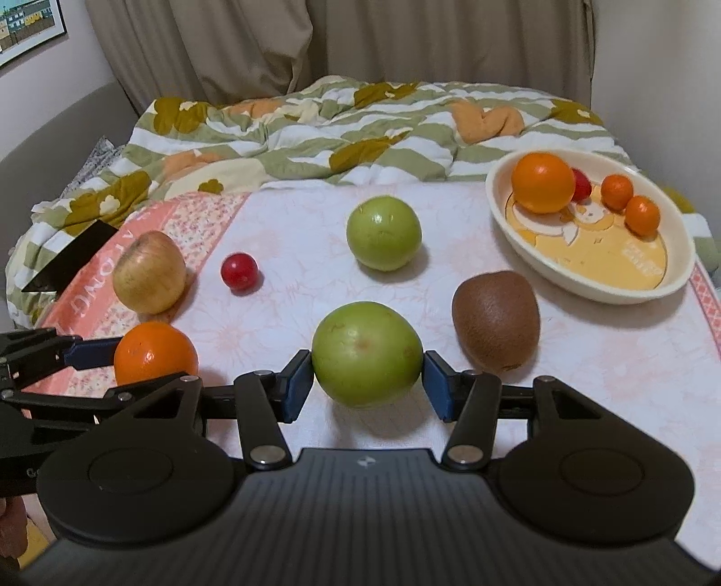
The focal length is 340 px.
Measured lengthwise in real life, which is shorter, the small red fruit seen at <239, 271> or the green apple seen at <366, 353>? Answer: The small red fruit
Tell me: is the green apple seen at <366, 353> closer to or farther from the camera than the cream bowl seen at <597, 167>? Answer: Closer
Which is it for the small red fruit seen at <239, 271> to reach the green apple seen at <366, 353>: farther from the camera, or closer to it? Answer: Closer
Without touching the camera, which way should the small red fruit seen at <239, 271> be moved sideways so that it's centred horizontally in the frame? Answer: Right
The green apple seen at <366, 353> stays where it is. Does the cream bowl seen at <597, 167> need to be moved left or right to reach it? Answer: Left
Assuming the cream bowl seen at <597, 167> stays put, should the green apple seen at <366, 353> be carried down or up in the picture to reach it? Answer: Up
